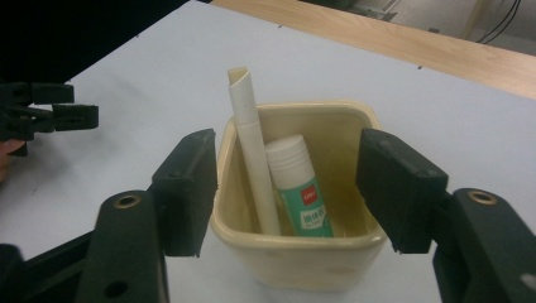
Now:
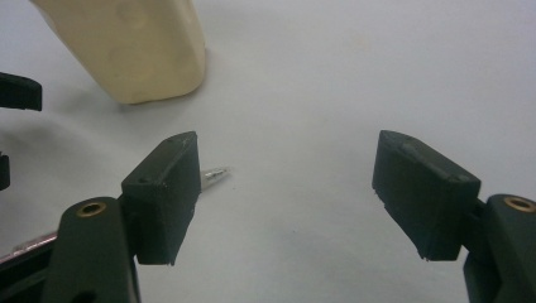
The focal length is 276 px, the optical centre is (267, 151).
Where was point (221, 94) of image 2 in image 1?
[382, 291]
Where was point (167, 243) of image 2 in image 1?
on the gripper
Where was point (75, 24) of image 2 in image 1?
[265, 265]
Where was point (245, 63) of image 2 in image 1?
hidden
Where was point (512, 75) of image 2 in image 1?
out of view
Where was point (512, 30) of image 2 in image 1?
out of view
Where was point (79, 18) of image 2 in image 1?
[274, 264]
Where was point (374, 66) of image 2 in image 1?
out of view
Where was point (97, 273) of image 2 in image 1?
on the gripper
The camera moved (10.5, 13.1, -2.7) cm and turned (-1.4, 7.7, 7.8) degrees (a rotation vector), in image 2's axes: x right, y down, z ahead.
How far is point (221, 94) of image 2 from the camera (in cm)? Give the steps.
Same point in image 1: (382, 291)
Lens distortion: small
With the camera's turn undone = (382, 291) rotated by (1.4, -7.7, -7.8) degrees = (356, 263)
Shift in y = 263 - 94 = 169 px
Pixels from centre = 263 - 151 = 112 px
Depth = (focal length * move down - pixels from centre * move ahead) / shift = (276 * 13.1 - 112 * (-2.7)) / 169 = (3615.6 - (-302.4)) / 169 = 3918 / 169 = 23.2 cm
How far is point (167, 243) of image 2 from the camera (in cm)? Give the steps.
Same point in image 1: it moves with the camera, so can't triangulate
Estimated depth ~ 7.3 cm
